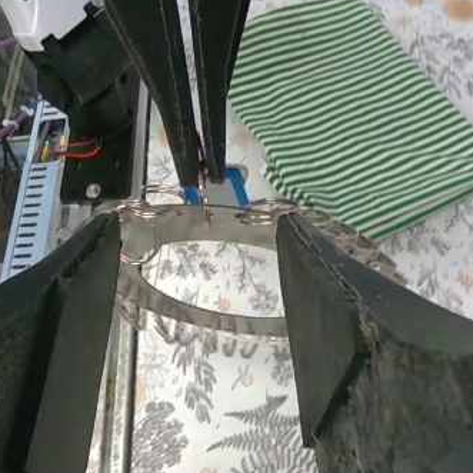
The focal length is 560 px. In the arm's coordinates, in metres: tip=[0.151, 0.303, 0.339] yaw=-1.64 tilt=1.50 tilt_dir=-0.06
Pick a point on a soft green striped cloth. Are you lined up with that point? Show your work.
Soft green striped cloth: pixel (363, 139)
Where the gripper would land if lowered vertically: (267, 437)
Gap right in the image ≈ 0.109 m
Gap up in the image ≈ 0.257 m
Image right, in the arm's axes = (cos(yaw), sin(yaw)) = (cos(-1.64), sin(-1.64)) = (-0.069, -0.998)
Image up, in the arm's axes = (-sin(yaw), cos(yaw)) = (0.998, -0.069)
Move = gap right × image right + gap up × image up = 0.109 × (-0.069, -0.998) + 0.257 × (0.998, -0.069) = (0.249, -0.127) m
New position = tip + move = (0.151, 0.303) + (0.249, -0.127) = (0.400, 0.176) m
Distance to move = √(0.249² + (-0.127)²) = 0.280 m
Lined up (within 0.02 m)? 0.280 ≥ 0.02, so no
